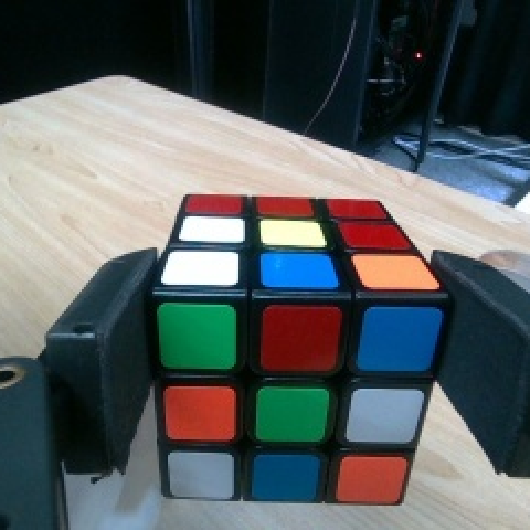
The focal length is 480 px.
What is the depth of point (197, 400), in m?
0.087
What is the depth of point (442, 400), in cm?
23.4
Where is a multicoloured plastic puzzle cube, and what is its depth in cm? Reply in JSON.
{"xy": [299, 297], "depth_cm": 7.7}
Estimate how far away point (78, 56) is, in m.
1.171
